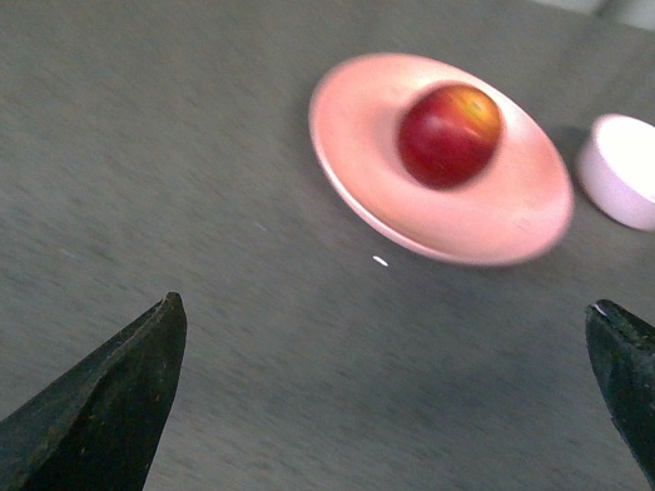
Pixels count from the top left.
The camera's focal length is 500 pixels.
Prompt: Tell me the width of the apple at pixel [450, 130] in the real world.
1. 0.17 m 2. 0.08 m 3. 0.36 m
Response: 2

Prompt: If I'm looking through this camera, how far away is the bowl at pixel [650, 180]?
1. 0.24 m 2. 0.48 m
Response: 2

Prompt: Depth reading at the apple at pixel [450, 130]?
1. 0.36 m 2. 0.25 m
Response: 1

